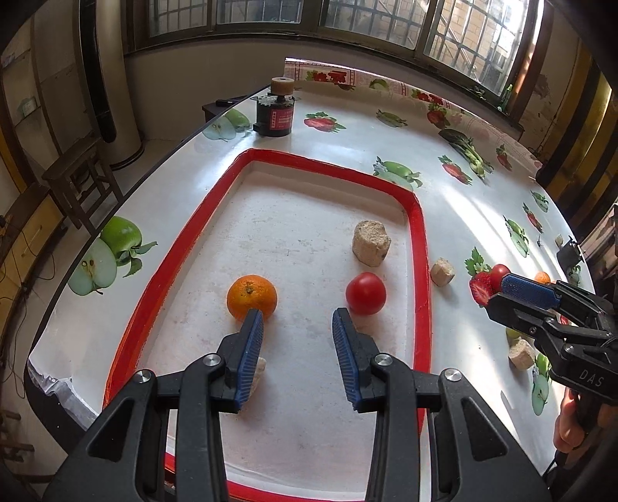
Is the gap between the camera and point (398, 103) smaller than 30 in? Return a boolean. true
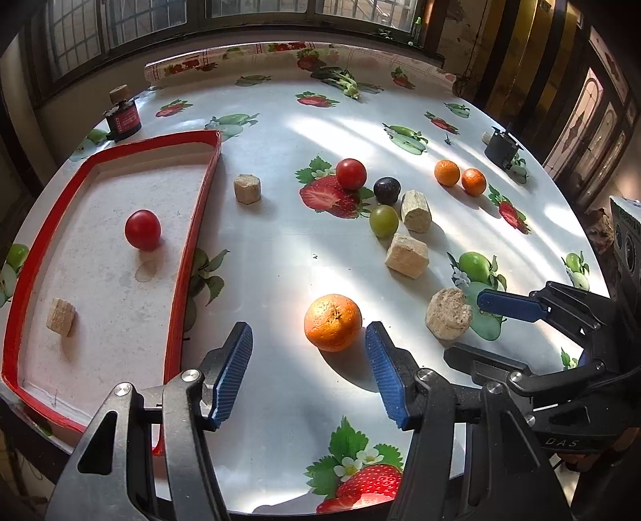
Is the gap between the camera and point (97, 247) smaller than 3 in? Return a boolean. false
